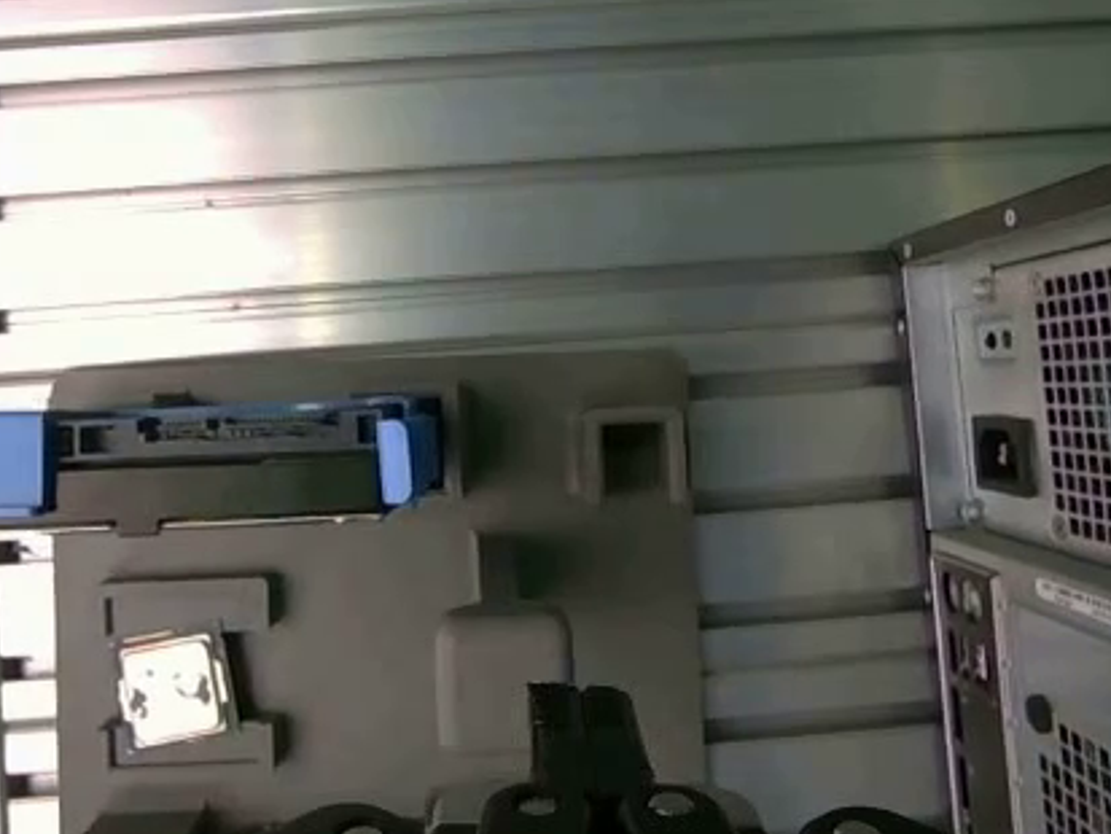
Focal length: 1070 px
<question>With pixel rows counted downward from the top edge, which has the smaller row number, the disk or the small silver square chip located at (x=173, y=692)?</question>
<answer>The disk.</answer>
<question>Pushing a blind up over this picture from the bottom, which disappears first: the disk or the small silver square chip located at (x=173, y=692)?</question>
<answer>The small silver square chip.</answer>
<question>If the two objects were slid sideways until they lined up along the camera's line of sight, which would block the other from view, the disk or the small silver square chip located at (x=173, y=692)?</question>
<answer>The disk.</answer>
